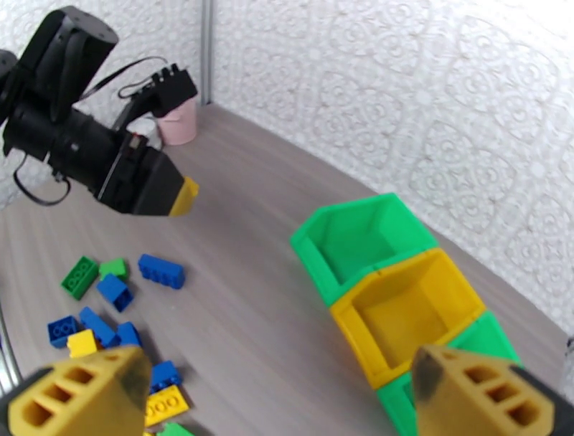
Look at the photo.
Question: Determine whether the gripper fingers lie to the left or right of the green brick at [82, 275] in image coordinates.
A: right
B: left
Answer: A

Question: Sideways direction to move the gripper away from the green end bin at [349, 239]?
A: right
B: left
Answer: B

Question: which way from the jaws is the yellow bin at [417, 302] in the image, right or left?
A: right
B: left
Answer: A

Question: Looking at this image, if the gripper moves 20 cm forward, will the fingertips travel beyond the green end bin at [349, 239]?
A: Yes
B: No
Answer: B

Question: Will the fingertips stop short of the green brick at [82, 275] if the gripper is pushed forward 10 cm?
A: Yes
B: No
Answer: A

